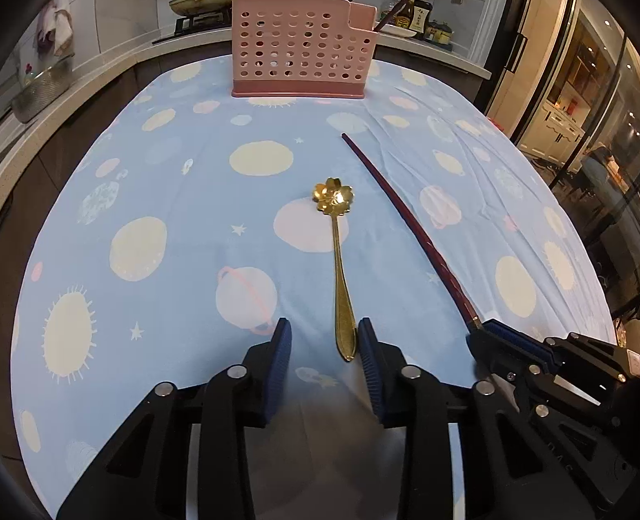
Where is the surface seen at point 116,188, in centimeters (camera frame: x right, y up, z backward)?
(-18.4, 6.4, -16.4)

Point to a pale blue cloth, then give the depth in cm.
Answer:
[180, 223], 15.2 cm

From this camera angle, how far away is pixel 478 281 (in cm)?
15.5

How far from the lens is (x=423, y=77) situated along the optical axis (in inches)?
16.02

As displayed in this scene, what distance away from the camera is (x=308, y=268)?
0.478ft

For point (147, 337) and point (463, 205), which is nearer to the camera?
point (147, 337)

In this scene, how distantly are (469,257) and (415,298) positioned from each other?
2.53 inches

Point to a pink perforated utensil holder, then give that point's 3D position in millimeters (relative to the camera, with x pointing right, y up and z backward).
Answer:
(300, 47), at (-24, 255, -221)

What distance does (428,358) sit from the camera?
124mm

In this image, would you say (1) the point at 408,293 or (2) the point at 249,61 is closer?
(1) the point at 408,293

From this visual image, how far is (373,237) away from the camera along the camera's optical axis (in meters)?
0.163

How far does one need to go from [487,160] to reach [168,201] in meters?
0.358

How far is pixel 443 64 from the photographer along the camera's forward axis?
0.637 metres

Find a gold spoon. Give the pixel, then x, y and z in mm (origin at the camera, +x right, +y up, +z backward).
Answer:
[341,280], at (12, -12, -144)

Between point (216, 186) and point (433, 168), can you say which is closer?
point (216, 186)

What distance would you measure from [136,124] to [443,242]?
369 millimetres

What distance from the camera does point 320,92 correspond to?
28.2 centimetres

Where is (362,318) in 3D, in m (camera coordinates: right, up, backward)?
(0.021, -0.030, -0.124)

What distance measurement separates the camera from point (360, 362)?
0.393 feet

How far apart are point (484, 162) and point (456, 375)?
0.875 feet
